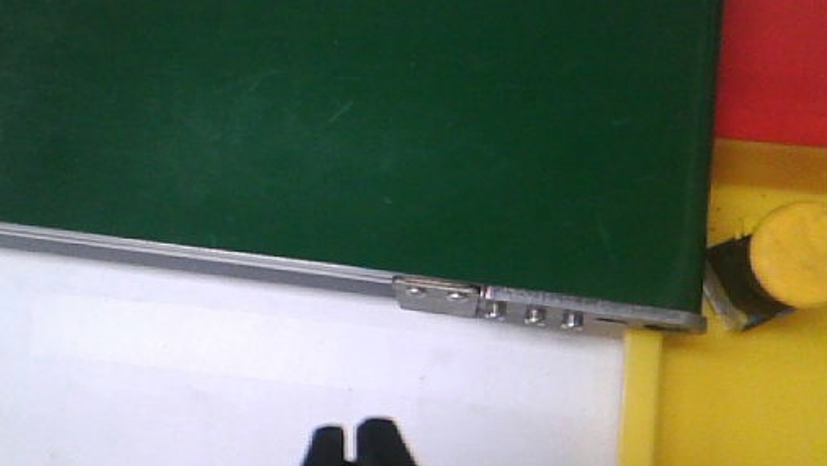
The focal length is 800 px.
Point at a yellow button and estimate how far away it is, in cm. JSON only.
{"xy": [808, 254], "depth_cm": 27.9}
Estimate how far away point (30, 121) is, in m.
0.324
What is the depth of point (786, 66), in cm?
36.7
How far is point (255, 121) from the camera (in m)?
0.315
